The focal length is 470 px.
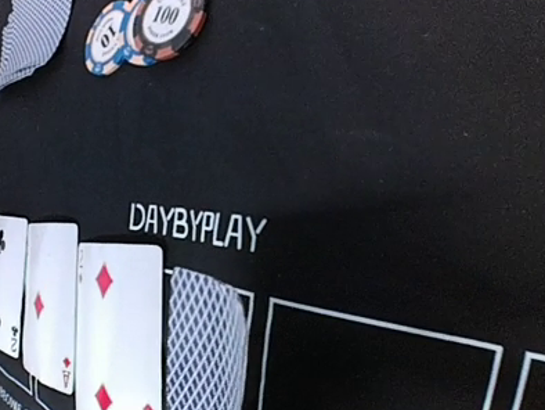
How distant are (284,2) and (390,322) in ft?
0.362

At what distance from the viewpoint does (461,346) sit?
0.364ft

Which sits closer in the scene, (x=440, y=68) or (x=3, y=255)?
(x=440, y=68)

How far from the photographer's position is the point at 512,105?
110 millimetres

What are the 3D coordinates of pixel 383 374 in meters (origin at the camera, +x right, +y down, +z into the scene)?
(0.031, 0.046, 0.122)

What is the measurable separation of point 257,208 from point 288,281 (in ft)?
0.085

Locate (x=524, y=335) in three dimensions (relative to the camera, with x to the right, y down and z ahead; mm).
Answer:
(63, 31, 102)

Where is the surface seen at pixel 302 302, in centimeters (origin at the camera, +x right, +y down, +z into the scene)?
(0.9, 2.9, 13.9)

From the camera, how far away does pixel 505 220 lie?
0.356ft

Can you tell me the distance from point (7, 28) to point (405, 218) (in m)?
0.321

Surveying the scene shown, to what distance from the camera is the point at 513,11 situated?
11.0 centimetres

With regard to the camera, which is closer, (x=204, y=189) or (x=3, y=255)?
(x=204, y=189)

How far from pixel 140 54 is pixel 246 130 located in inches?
2.79

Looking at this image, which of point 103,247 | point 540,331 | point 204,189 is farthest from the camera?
point 103,247

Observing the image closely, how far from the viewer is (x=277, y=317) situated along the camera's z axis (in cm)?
14.3

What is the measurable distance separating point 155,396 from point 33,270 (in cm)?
11.3

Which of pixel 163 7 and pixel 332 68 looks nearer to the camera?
pixel 332 68

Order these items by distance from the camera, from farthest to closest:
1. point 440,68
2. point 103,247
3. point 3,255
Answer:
point 3,255, point 103,247, point 440,68

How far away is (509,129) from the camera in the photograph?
0.110 metres

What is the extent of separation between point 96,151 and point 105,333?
0.084 metres

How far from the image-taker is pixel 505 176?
11.0cm

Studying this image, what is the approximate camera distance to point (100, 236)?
0.663 feet

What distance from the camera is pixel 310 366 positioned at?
0.135 meters
